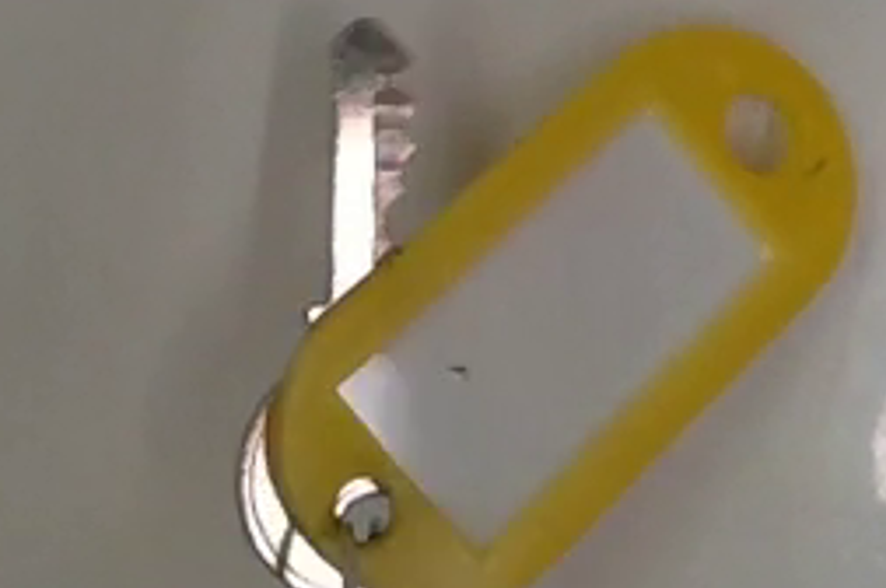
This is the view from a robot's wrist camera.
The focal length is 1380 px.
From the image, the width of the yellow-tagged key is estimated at 23 mm.
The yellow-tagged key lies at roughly 95 mm from the camera.
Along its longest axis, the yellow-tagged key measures 48 mm.
